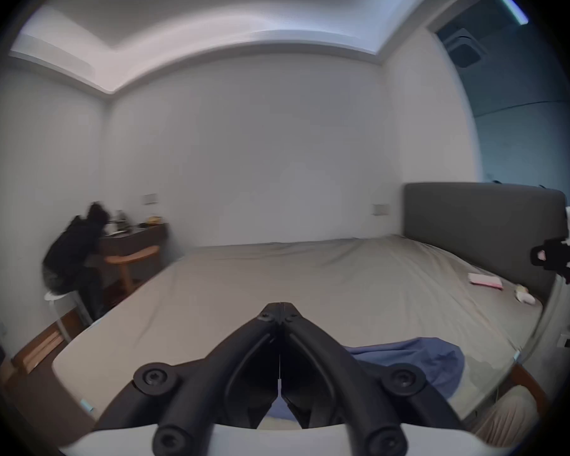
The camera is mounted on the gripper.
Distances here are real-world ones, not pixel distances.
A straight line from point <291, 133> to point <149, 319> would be 1542 millimetres long.
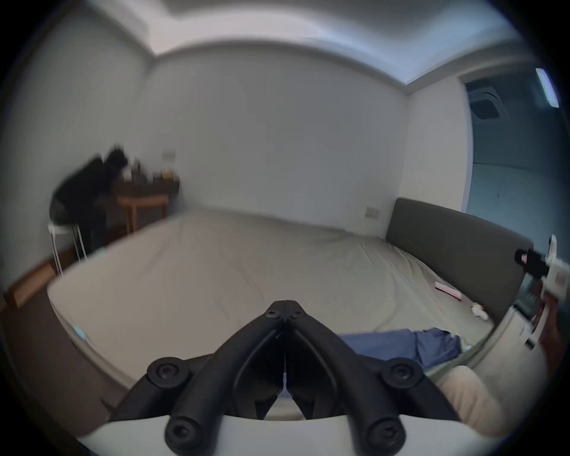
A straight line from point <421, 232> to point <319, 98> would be 1556 millimetres long.
